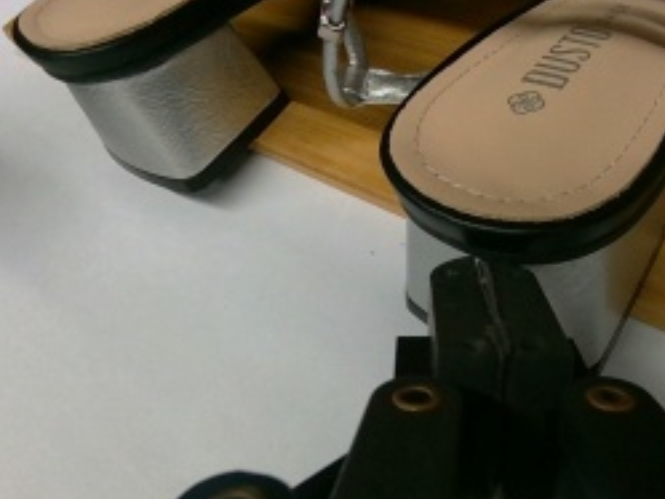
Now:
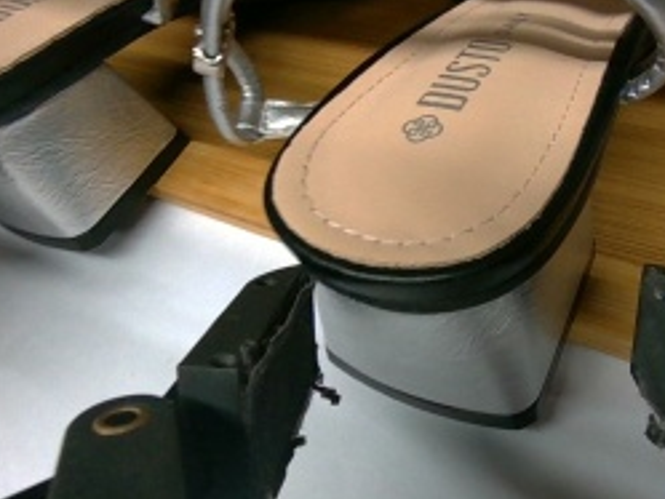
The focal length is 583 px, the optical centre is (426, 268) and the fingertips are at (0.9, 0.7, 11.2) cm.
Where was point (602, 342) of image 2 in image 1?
[662, 320]
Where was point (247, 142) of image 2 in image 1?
[348, 105]
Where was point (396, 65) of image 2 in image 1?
[501, 44]
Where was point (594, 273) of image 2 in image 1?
[662, 256]
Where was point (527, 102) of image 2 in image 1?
[622, 87]
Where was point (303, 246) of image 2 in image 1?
[415, 195]
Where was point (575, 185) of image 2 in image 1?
[662, 164]
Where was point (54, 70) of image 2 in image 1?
[188, 26]
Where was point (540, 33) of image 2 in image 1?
[638, 25]
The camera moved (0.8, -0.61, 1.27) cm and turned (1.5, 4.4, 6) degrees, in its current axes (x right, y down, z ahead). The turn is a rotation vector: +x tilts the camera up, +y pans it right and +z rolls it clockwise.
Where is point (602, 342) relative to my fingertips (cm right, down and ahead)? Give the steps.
Match in image 1: (662, 320)
Lens distortion: small
With the camera's turn undone = (662, 320) rotated by (-1.5, -4.4, -6) degrees = (617, 312)
Shift in y = 312 − 342 = -30 px
Pixels from centre = 312 − 268 = 44 px
Depth = (focal length × move down − pixels from centre × move ahead) / shift = (583 × (-0.61) − 44 × 1.27) / (-30) = (-355.63 − 55.88) / (-30) = -411.51 / (-30) = 13.7 cm
Right of the camera = (x − centre x) × depth / focal length = (602 − 426) × 13.7 / 583 = 4.1 cm
Down from the camera = (y − centre y) × depth / focal length = (342 − 268) × 13.7 / 583 = 1.7 cm
Offset = (right, down, depth) − fingertips = (4.1, 1.7, 13.7) − (0.9, 0.7, 11.2) = (3.2, 1.0, 2.5) cm
Would the fingertips close on that exact spot? no
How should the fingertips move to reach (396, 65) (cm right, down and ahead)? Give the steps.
Match in image 1: (501, 44)
Lens distortion: small
With the camera's turn undone = (501, 44) rotated by (-1.5, -4.4, -6) degrees = (433, 58)
Shift in x = 433 − 396 = 37 px
Pixels from centre = 433 − 426 = 7 px
Depth = (focal length × move right − pixels from centre × move ahead) / shift = (583 × 0.8 − 7 × 1.27) / 37 = (466.4 − 8.89) / 37 = 457.51 / 37 = 12.4 cm
Right of the camera = (x − centre x) × depth / focal length = (396 − 426) × 12.4 / 583 = -0.6 cm
Down from the camera = (y − centre y) × depth / focal length = (65 − 268) × 12.4 / 583 = -4.3 cm
Offset = (right, down, depth) − fingertips = (-0.6, -4.3, 12.4) − (0.9, 0.7, 11.2) = (-1.5, -5.0, 1.2) cm
Would the fingertips close on that exact spot? no
